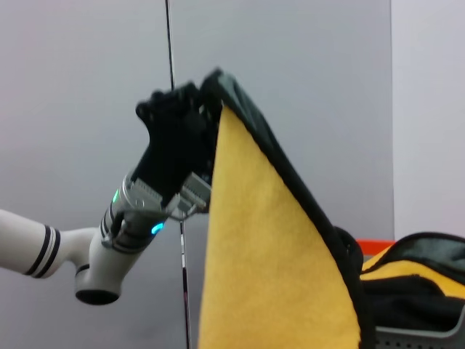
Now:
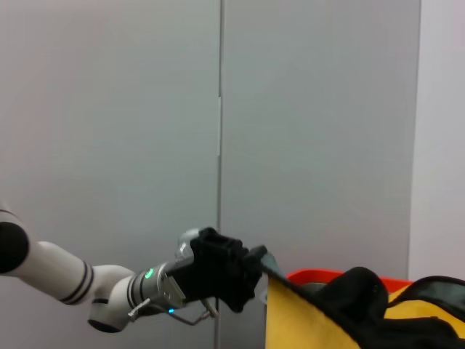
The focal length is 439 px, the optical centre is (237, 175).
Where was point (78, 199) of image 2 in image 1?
[16, 180]
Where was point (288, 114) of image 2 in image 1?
[246, 68]
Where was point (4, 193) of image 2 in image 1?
out of view
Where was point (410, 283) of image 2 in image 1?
[392, 242]
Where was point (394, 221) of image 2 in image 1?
[374, 179]
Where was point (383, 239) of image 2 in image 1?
[364, 200]
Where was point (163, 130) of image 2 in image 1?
[105, 96]
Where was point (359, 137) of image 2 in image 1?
[328, 88]
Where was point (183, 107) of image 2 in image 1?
[126, 68]
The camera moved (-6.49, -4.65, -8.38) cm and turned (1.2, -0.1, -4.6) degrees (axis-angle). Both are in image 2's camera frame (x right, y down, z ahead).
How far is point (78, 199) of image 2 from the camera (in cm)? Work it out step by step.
In image 1: (16, 180)
Lens distortion: small
Without the rotation = (16, 180) rotated by (-1.2, 0.1, 4.6) degrees = (17, 171)
Shift in x = 17 - 78 = -61 px
Pixels from centre = 17 - 237 = -220 px
Depth = (focal length × move right - pixels from centre × move ahead) / shift = (439 × (-6.49) - (-220) × (-8.38)) / (-61) = (-2849.11 - 1843.6) / (-61) = -4692.71 / (-61) = 76.9 cm
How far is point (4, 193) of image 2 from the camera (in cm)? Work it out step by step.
In image 1: out of view, so can't triangulate
Depth by eye ≈ 75.1 cm
